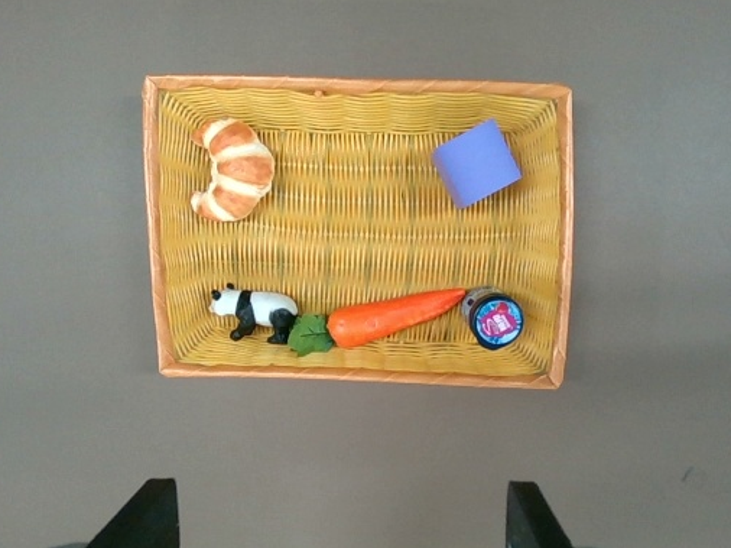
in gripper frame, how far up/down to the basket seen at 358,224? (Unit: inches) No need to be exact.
The gripper's vertical error to the basket seen at 358,224, expressed in its own frame, is 4 in up.
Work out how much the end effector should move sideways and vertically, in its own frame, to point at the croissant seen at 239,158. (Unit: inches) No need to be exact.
Shift 5 in to the left and 7 in up.
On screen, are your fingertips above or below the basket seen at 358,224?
The fingertips appear below the basket seen at 358,224 in the photo.
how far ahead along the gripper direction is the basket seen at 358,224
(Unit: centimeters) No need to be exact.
Something like 43 cm.
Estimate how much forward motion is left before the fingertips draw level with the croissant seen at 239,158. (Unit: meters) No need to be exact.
About 0.38 m.
